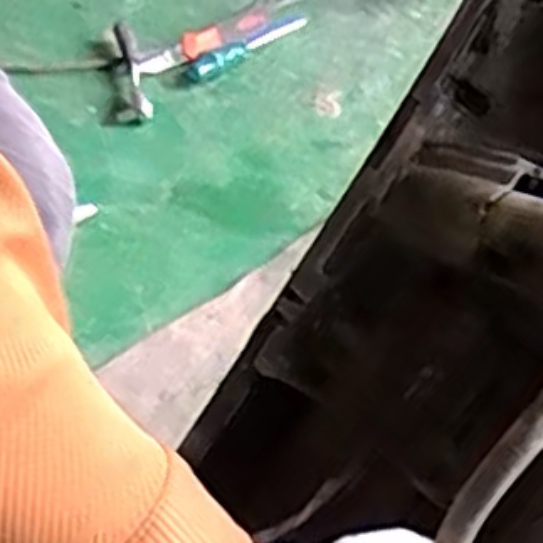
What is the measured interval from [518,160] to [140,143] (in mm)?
579

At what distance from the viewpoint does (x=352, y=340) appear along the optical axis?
583 millimetres

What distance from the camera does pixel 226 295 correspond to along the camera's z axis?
34.53 inches

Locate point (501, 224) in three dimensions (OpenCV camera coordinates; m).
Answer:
(0.110, -0.023, 0.469)

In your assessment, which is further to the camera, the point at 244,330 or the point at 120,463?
the point at 244,330

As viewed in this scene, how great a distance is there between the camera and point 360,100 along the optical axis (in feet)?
3.531

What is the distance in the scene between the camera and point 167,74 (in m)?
1.069

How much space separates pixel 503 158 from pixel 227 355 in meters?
0.385

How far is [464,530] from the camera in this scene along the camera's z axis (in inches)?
16.45

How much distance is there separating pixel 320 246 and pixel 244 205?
0.413 metres

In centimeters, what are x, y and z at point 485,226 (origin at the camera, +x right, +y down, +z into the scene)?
(10.4, -2.2, 47.9)

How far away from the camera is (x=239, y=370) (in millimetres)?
558

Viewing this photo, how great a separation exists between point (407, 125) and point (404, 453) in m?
0.186

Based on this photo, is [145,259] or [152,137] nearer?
[145,259]

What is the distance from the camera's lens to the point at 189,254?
0.911m

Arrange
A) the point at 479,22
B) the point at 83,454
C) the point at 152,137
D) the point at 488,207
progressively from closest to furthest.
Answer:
1. the point at 83,454
2. the point at 488,207
3. the point at 479,22
4. the point at 152,137

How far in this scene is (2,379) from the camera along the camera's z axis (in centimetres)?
34.5

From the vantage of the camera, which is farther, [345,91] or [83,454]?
[345,91]

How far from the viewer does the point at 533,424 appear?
394 mm

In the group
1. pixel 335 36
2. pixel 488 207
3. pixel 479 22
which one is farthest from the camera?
pixel 335 36

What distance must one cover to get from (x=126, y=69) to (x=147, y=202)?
0.650ft

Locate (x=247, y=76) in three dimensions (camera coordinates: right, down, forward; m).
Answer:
(-0.026, -0.217, 1.088)

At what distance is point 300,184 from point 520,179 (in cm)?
50.5
